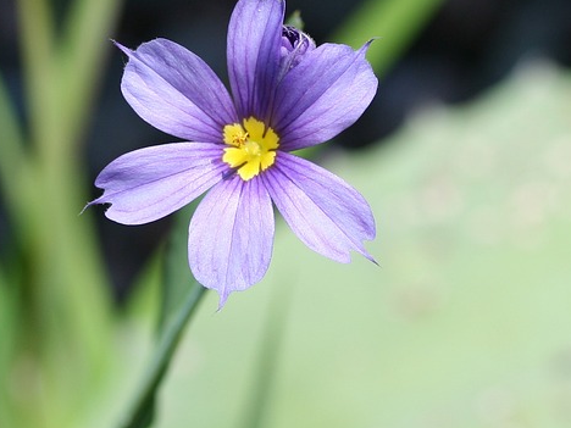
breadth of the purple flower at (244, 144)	0.7 inches
